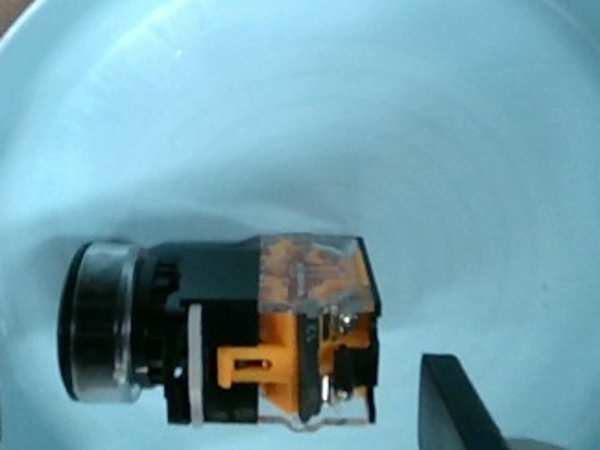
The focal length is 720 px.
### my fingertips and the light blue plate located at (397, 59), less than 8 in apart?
yes

